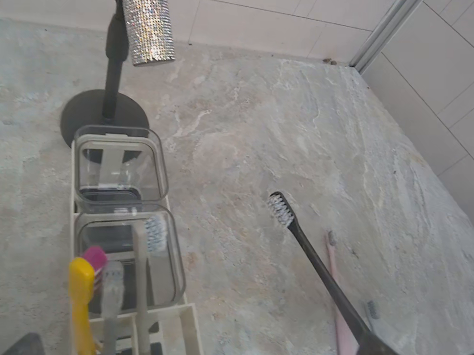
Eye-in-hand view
1. How far do I shift left or right to line up with the glittery microphone @ (x=154, y=40)?
3.8 cm left, approximately.
2. how far is the glittery microphone @ (x=154, y=40) in front of gripper along the direction its pointing
It's 21.7 cm.
